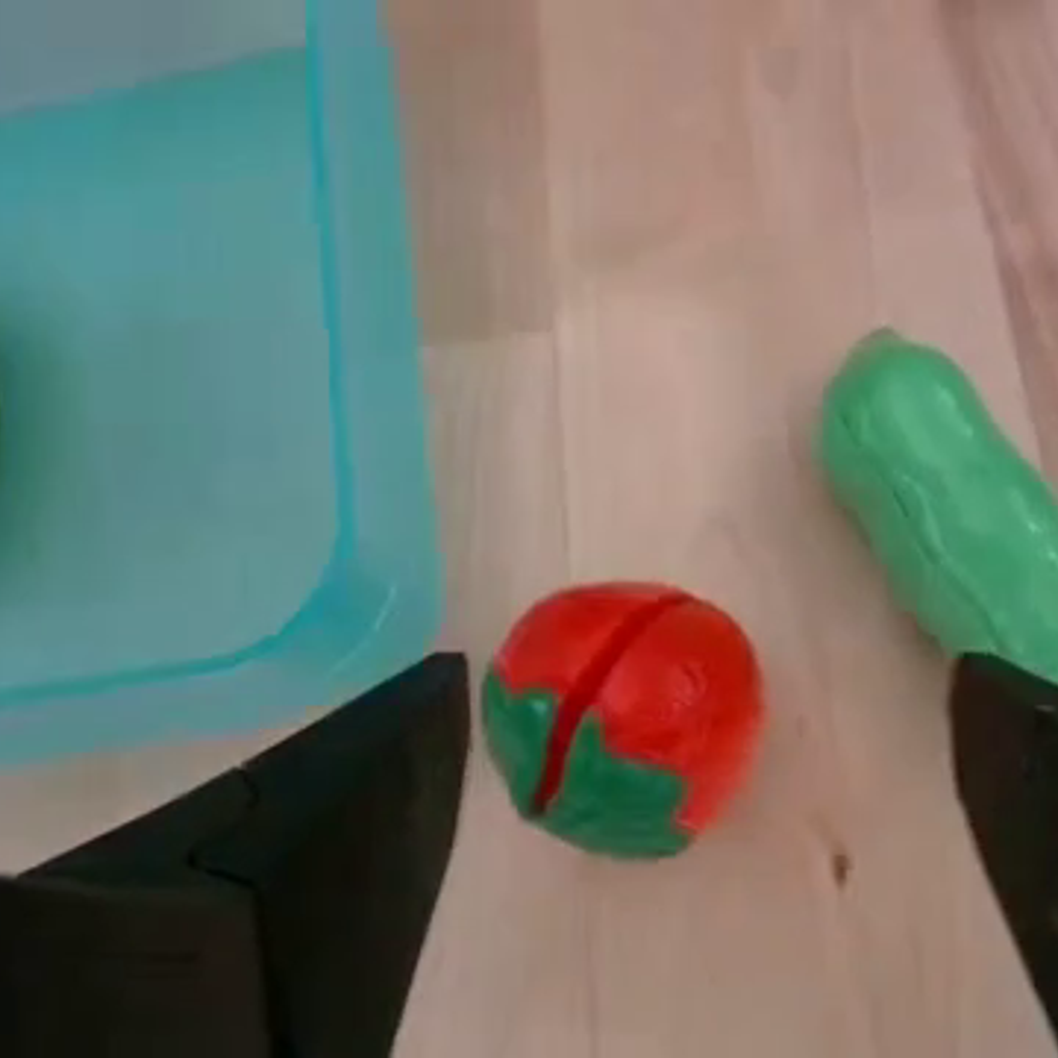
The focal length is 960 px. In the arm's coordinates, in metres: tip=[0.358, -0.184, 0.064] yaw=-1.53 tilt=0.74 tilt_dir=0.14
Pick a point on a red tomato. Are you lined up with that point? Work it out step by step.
Red tomato: pixel (618, 715)
Going straight down, the gripper lands at: (711, 753)
Offset right in the picture ≈ -0.014 m
Offset up in the picture ≈ 0.005 m
Picture right, in the arm's axes = (cos(yaw), sin(yaw)) = (cos(-1.53), sin(-1.53)) = (0.041, -0.999)
Picture up, in the arm's axes = (-sin(yaw), cos(yaw)) = (0.999, 0.041)
Move = offset right * picture right + offset up * picture up = -0.014 * (0.041, -0.999) + 0.005 * (0.999, 0.041) = (0.004, 0.014) m
Target = tip + move = (0.358, -0.184) + (0.004, 0.014) = (0.362, -0.170) m
Length of the move = sqrt(0.004^2 + 0.014^2) = 0.015 m
Lined up (within 0.02 m)? 0.015 < 0.02, so yes
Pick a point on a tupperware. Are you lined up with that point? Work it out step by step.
Tupperware: pixel (354, 442)
Going straight down, the gripper lands at: (711, 753)
Offset right in the picture ≈ -0.073 m
Offset up in the picture ≈ 0.071 m
Picture right, in the arm's axes = (cos(yaw), sin(yaw)) = (cos(-1.53), sin(-1.53)) = (0.041, -0.999)
Picture up, in the arm's axes = (-sin(yaw), cos(yaw)) = (0.999, 0.041)
Move = offset right * picture right + offset up * picture up = -0.073 * (0.041, -0.999) + 0.071 * (0.999, 0.041) = (0.068, 0.076) m
Target = tip + move = (0.358, -0.184) + (0.068, 0.076) = (0.426, -0.108) m
Length of the move = sqrt(0.068^2 + 0.076^2) = 0.102 m
Lined up (within 0.02 m)? 0.102 >= 0.02, so no
